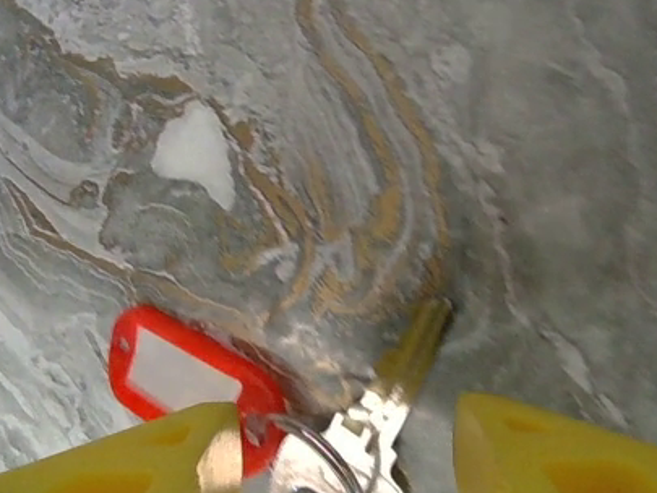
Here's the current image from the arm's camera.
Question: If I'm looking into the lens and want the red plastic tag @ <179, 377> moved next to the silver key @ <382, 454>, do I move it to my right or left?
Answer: left

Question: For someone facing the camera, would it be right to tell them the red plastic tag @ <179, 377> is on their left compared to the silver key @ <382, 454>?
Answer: no

